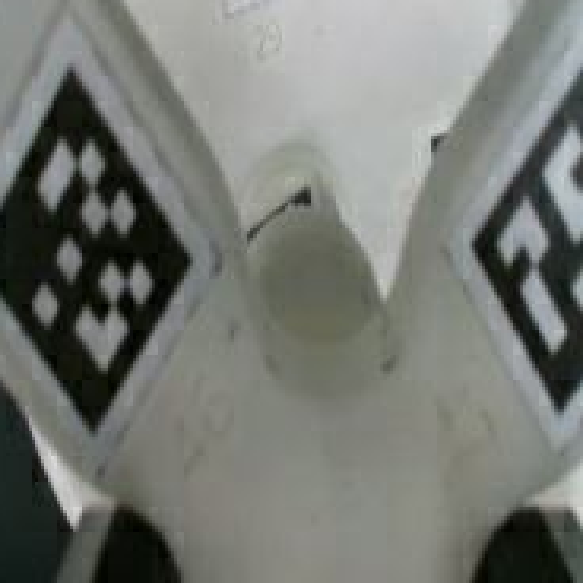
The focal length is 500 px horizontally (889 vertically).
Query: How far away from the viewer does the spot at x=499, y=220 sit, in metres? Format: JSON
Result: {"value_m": 0.062}
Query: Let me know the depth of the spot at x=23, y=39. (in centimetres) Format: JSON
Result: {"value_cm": 5.6}
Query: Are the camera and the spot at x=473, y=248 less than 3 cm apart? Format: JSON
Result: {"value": false}
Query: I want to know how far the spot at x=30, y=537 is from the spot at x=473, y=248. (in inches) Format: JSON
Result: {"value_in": 8.1}
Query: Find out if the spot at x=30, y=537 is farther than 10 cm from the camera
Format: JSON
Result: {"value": true}
